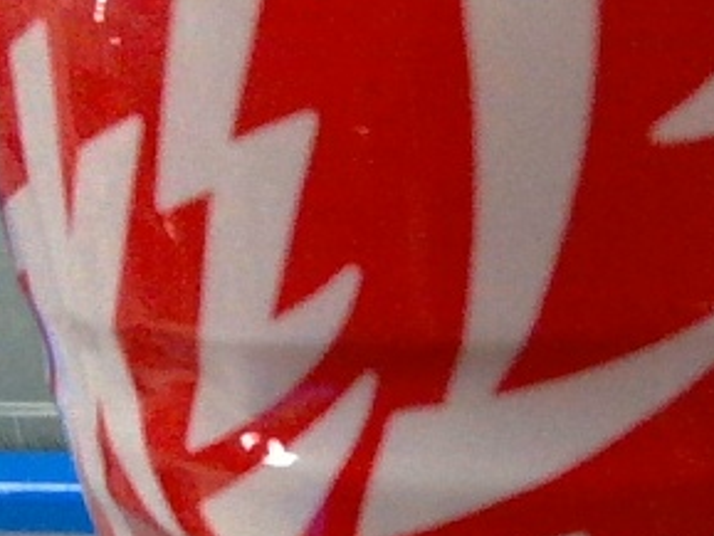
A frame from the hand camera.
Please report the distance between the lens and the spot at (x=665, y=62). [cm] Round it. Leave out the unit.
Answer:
5
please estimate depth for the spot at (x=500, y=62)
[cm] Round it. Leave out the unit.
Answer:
5
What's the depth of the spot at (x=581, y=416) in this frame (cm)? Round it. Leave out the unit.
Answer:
5
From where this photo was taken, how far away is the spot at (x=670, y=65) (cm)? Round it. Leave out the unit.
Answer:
5
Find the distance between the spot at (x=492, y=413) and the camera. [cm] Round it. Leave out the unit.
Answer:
5
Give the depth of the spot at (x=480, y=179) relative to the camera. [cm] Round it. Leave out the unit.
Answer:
5
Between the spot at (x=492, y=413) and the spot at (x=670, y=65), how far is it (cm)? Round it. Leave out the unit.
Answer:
2
